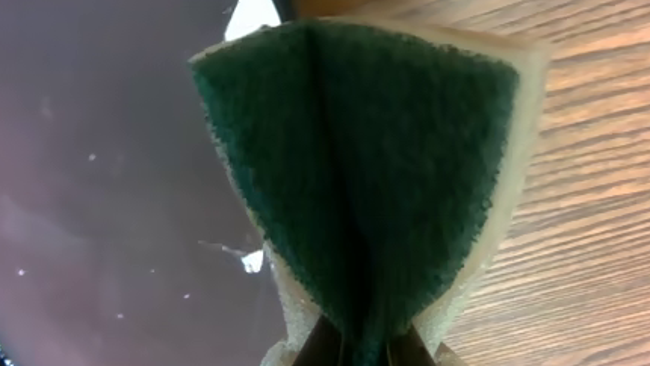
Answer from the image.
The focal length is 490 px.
What depth would a depth sensor at the camera report for the folded green sponge at (360,153)?
a: 5.4 centimeters
b: 2.0 centimeters
c: 8.8 centimeters
d: 3.3 centimeters
c
Is the point at (383,254) more distant from the camera than 4 centimeters?
a: No
b: Yes
b
distance camera the point at (348,244)
a: 34.9 centimeters
b: 17.5 centimeters
c: 8.8 centimeters
c
How far is it from the point at (50,133) over to the folded green sponge at (360,153)?
a: 14.5 centimeters
b: 6.7 centimeters
c: 3.1 centimeters
d: 1.4 centimeters
a
For this photo, is the point at (554,365) or the point at (599,121) closer to the camera?
a: the point at (599,121)
b: the point at (554,365)
a
distance camera the point at (318,221)
a: 8.7 centimeters
b: 5.6 centimeters
a
